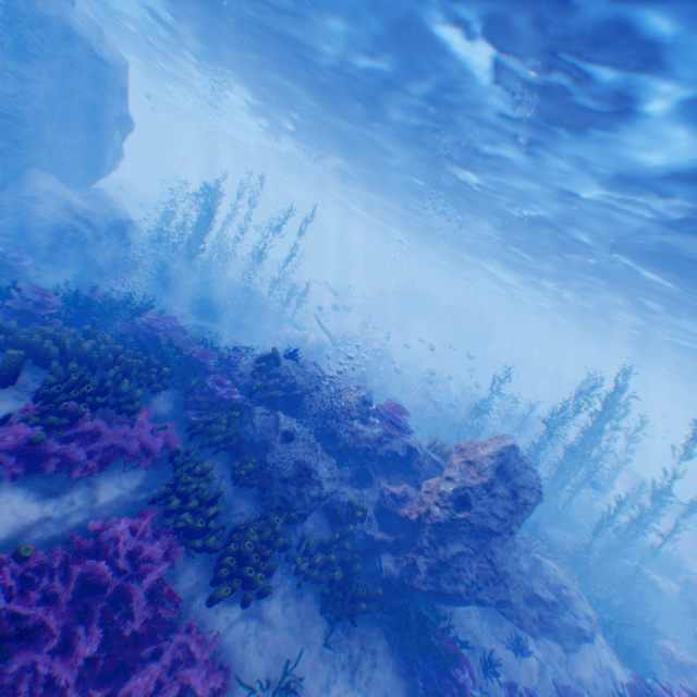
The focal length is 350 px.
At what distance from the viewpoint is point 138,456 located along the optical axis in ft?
21.9

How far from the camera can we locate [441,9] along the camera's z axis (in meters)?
8.37

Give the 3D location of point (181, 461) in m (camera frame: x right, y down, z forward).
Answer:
(-3.39, 2.29, 7.07)

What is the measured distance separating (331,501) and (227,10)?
1847 cm

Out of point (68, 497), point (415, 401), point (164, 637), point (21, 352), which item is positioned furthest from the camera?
point (415, 401)

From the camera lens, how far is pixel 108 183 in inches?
1300

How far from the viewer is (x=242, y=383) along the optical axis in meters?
9.85

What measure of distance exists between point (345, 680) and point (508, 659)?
4.08m

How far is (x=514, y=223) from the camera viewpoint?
61.9 feet

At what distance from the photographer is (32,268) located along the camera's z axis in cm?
1381

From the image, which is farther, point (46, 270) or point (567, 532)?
point (567, 532)

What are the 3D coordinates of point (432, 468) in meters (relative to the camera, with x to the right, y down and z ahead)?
(2.48, 3.54, 10.26)

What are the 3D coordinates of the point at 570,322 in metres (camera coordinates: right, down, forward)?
(23.57, -2.72, 37.06)

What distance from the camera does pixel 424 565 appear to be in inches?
296

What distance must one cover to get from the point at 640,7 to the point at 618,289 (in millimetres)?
17347

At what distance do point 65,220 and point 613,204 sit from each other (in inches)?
898

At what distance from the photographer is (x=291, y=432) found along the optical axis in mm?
8406

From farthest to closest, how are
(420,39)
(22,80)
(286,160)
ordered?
1. (286,160)
2. (22,80)
3. (420,39)

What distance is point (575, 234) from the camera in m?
16.1

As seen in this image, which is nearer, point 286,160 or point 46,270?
point 46,270

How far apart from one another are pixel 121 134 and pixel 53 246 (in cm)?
731

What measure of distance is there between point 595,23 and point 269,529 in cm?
1174
